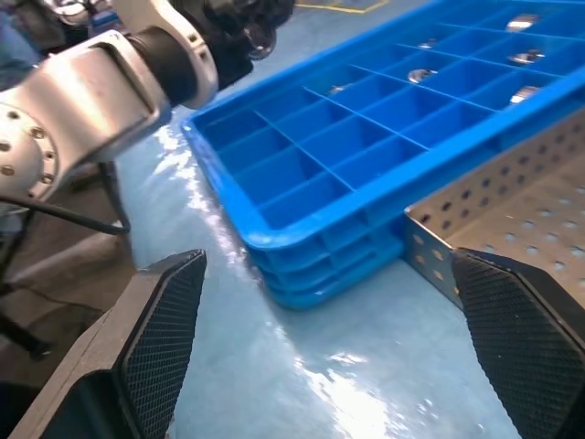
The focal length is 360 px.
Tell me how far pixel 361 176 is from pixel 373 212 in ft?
0.237

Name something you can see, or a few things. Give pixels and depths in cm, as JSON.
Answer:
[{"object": "blue table covering", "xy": [302, 367], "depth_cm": 19.8}]

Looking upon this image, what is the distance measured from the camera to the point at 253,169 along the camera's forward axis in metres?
0.272

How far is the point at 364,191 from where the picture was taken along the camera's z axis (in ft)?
0.620

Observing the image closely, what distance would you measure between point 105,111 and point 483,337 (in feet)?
0.662

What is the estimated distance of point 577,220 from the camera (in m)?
0.211

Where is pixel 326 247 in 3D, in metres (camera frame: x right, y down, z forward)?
(0.020, 0.015, 0.191)

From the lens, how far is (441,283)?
0.655 feet

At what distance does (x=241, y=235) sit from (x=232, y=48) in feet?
0.413

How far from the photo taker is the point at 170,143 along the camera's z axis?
1.543 feet

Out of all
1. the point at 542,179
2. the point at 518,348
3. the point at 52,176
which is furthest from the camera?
the point at 542,179

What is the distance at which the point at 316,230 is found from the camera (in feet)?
0.582

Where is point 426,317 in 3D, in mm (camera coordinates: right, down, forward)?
(75, 54, 196)

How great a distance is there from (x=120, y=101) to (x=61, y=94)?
28mm

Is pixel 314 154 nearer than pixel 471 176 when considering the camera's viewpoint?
No

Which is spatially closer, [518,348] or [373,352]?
[518,348]

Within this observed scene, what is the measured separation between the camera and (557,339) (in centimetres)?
6.3

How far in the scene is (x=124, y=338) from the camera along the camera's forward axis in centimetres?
6.2
